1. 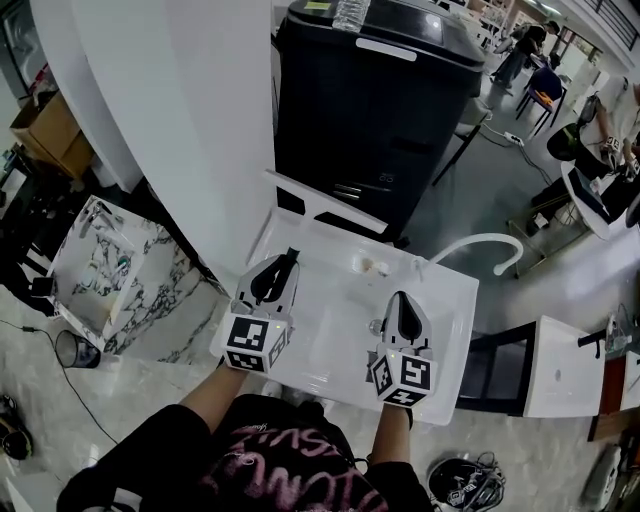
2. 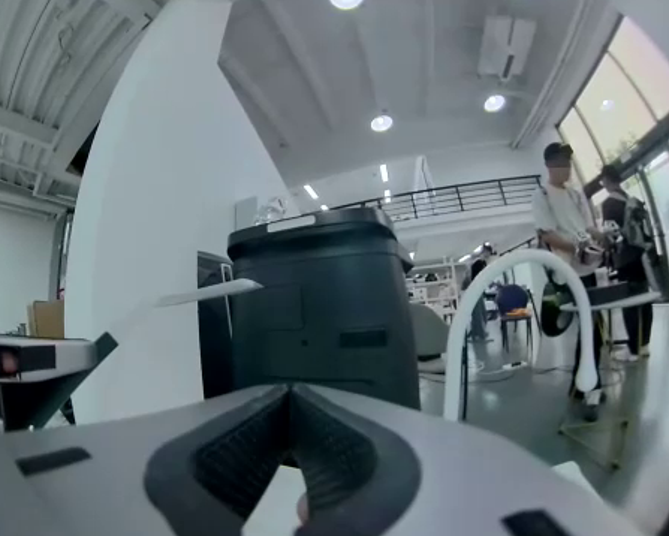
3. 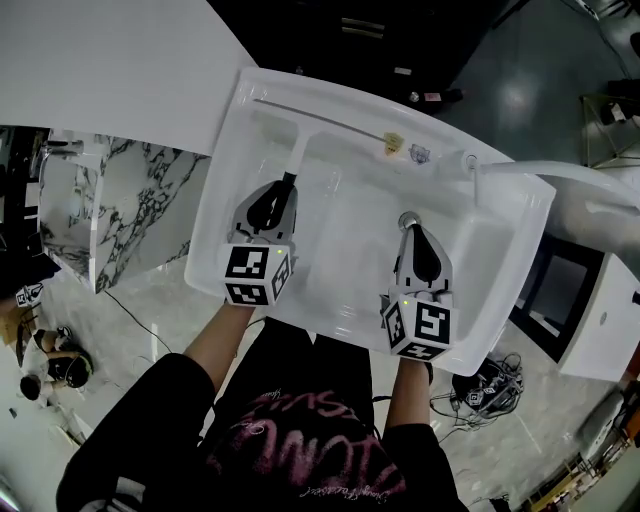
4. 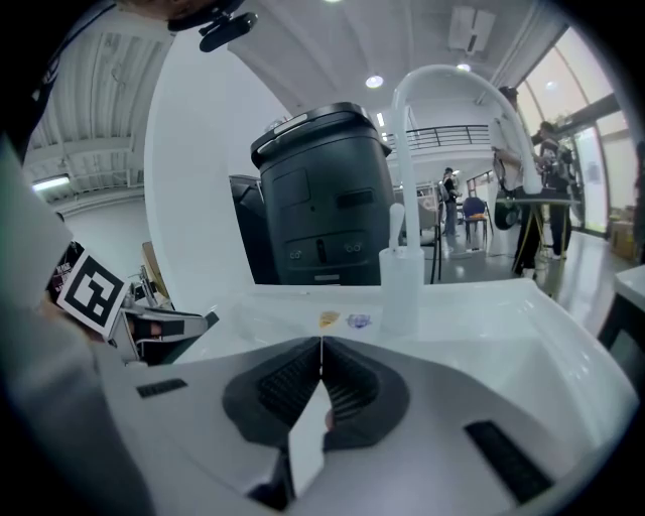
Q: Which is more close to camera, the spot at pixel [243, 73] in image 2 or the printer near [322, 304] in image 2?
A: printer near [322, 304] in image 2
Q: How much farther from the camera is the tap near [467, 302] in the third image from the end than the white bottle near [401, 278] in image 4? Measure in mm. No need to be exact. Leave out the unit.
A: 48
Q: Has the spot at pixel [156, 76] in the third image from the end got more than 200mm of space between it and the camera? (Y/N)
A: Y.
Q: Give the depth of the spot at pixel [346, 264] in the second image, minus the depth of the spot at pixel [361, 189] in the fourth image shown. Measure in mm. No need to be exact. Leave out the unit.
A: 126
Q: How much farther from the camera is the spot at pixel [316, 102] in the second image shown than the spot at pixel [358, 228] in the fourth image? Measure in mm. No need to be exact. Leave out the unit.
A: 4091
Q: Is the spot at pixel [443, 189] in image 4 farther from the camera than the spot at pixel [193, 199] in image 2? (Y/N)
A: Y.
